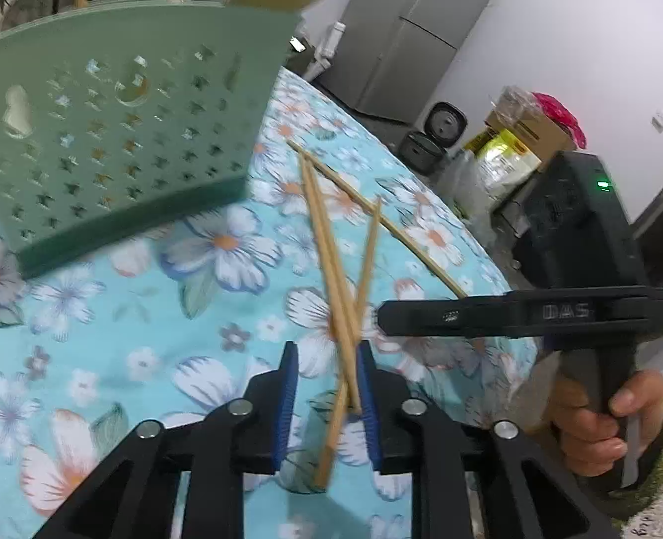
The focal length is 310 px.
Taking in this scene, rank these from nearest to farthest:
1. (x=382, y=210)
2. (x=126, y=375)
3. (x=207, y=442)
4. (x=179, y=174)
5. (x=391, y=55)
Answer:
(x=207, y=442), (x=126, y=375), (x=179, y=174), (x=382, y=210), (x=391, y=55)

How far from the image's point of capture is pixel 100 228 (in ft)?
0.465

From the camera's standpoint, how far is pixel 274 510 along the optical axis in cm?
10.3

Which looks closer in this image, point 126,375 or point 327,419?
point 126,375

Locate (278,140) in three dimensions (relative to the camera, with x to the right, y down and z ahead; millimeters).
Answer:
(-53, -129, 283)

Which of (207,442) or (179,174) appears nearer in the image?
(207,442)

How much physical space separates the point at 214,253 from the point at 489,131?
1.783 meters

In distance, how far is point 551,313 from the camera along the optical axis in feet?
0.309

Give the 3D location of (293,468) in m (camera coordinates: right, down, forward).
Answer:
(-0.017, 0.093, 0.120)

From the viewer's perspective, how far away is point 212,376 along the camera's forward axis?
0.134 m

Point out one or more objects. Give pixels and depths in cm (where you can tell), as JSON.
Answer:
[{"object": "grey fridge", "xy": [405, 30], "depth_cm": 134.7}, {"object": "single stick", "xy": [368, 263], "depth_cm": 22.2}, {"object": "floral tablecloth", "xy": [78, 308], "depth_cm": 11.8}, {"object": "green perforated utensil holder", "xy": [117, 134], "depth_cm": 11.3}, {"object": "green light", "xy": [605, 185]}]

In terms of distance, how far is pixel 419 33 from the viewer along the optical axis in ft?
4.574

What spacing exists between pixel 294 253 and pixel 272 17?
0.486 feet

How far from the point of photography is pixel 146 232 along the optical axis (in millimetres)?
162

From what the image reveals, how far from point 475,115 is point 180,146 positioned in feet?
7.270

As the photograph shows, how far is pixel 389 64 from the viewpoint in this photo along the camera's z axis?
61.26 inches

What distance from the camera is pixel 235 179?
0.669 feet

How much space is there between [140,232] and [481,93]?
7.436 feet
